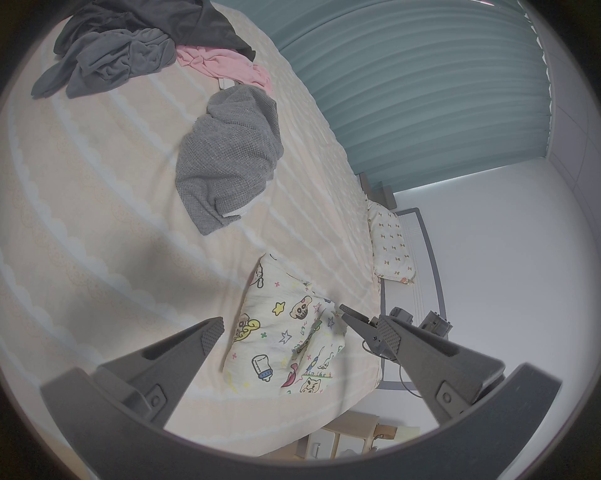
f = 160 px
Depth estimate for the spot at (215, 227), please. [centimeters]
approximately 20.0 cm
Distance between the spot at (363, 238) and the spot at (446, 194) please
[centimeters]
approximately 121.9 cm
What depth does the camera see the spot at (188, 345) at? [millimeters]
approximately 54 mm
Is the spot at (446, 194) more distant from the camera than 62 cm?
yes
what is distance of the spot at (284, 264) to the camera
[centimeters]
approximately 30.2 cm
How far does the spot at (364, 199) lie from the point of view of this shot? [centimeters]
approximately 123.3 cm
